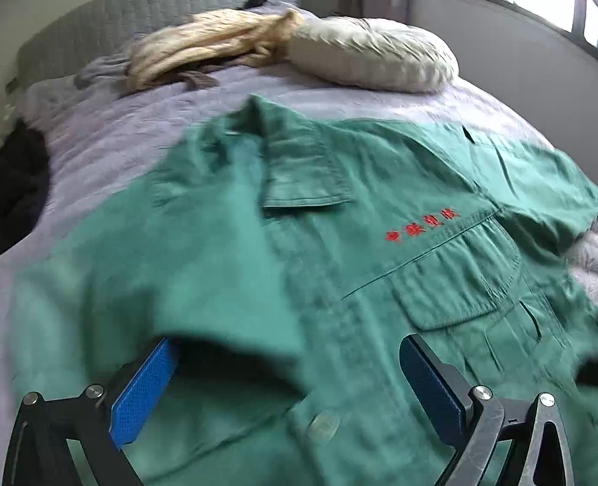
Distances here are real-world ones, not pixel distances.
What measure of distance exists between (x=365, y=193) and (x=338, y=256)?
0.190 feet

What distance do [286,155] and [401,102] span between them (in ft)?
0.776

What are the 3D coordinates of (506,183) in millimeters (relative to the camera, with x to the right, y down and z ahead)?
(216, -64, 207)

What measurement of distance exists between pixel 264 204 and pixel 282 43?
0.556 m

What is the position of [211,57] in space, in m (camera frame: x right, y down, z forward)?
(-0.192, -0.429, 0.476)

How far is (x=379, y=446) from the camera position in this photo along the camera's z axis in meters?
0.097

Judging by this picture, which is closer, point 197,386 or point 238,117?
point 197,386

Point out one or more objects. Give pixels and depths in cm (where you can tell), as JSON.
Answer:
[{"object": "grey headboard", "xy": [155, 8]}, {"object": "purple bed cover", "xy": [112, 123], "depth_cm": 35.1}, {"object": "green button-up shirt", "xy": [370, 244], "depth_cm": 16.8}, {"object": "crumpled beige garment", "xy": [207, 42], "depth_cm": 47.9}, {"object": "pale pillow", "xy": [370, 59], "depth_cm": 36.7}]

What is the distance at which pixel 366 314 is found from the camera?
0.143 m

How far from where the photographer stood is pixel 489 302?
141 mm

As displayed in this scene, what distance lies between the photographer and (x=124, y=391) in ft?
0.196

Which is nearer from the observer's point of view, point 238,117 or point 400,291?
point 400,291

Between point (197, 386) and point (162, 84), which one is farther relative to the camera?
point (162, 84)

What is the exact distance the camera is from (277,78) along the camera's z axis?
16.01 inches

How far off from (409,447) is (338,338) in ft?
0.242

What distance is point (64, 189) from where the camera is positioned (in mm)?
240

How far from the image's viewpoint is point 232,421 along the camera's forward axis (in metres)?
0.107

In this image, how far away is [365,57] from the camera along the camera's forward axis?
0.369 meters
